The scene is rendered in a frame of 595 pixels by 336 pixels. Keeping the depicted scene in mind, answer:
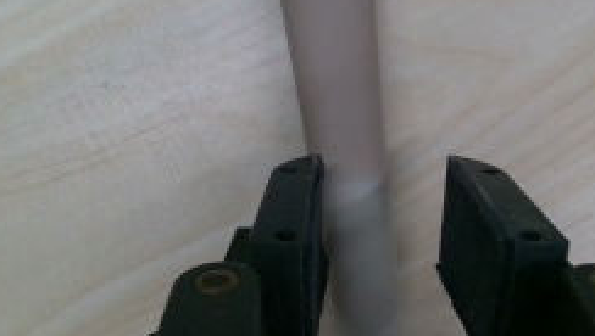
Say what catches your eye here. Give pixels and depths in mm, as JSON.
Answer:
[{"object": "pale wooden handle", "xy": [345, 93], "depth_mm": 105}]

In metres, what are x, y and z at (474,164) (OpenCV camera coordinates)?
(0.033, -0.001, 0.095)

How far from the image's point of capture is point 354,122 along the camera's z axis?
0.344 feet

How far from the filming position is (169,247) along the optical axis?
13.1 centimetres

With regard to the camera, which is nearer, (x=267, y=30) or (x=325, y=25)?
(x=325, y=25)

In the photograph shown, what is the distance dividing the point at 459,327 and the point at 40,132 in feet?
0.370

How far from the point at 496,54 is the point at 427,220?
0.141 feet

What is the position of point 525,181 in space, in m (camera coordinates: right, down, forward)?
(0.054, 0.003, 0.121)

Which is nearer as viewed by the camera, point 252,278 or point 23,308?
point 252,278

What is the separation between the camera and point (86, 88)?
0.138m

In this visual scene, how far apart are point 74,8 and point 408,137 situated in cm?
8.9

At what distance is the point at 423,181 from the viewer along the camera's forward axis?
0.408 feet

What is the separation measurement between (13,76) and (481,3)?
0.117m

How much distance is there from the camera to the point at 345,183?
0.344 ft

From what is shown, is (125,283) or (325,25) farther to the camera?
(125,283)

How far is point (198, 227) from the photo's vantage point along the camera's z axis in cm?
13.0

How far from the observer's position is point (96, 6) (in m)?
0.139

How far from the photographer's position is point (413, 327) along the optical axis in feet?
0.389
